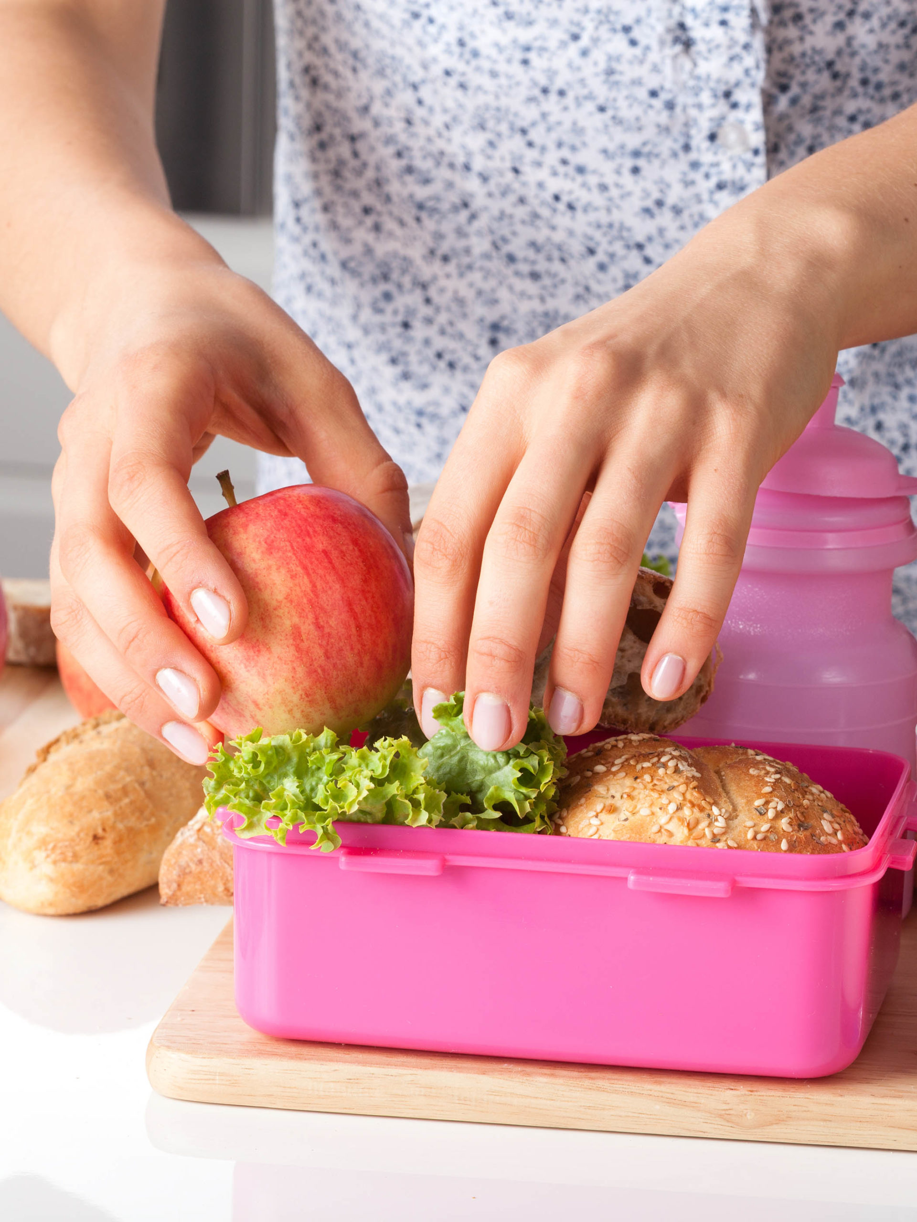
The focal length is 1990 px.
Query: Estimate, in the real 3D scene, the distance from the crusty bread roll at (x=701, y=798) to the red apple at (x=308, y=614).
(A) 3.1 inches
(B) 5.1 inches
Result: (B)
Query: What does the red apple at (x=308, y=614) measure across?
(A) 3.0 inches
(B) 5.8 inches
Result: (A)
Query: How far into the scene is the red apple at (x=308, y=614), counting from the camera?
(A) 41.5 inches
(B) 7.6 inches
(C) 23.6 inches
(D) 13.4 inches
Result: (C)
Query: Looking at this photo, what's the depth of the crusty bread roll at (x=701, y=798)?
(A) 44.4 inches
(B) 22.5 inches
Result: (B)
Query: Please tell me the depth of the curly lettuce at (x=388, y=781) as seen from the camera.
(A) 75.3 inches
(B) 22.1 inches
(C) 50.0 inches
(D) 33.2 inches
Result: (B)
